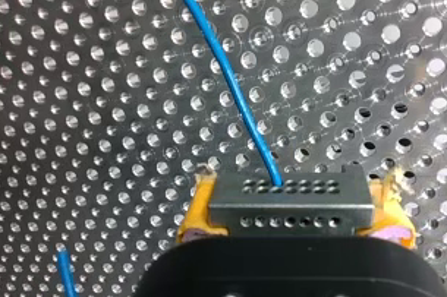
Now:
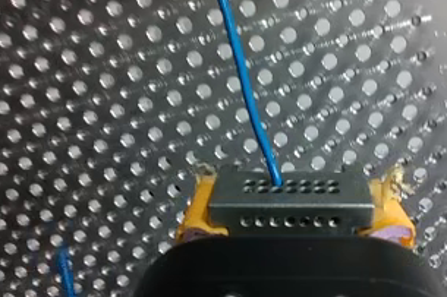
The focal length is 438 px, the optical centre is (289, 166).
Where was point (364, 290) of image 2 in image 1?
on the gripper
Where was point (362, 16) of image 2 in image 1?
out of view
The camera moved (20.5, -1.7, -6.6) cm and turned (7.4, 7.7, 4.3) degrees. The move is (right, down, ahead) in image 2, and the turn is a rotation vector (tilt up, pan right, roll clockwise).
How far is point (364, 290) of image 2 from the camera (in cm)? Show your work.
In image 1: it moves with the camera, so can't triangulate
Estimated depth: about 7.5 cm
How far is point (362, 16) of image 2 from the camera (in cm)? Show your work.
In image 1: out of view, so can't triangulate
Estimated depth: about 25.2 cm
